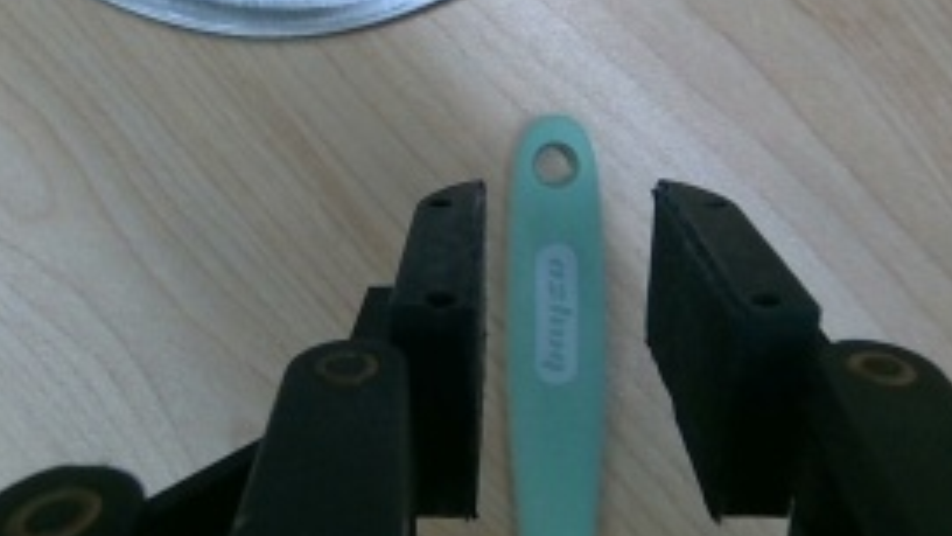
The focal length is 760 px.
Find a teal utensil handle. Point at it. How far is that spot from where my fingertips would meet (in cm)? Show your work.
Where the fingertips would meet: pixel (566, 239), depth: about 11.2 cm
Teal utensil handle: pixel (554, 250), depth: about 13.7 cm
Ahead = object depth - fingertip depth = 13.7 - 11.2 = 2.5 cm
Right of the fingertips: about 0.0 cm
Down from the fingertips: about 0.3 cm
Distance = sqrt(ahead^2 + right^2 + down^2) = sqrt(2.5^2 + 0.0^2 + 0.3^2) = 2.5 cm
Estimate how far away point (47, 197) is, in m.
0.139
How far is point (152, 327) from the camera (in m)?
0.141
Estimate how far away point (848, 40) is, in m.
0.140
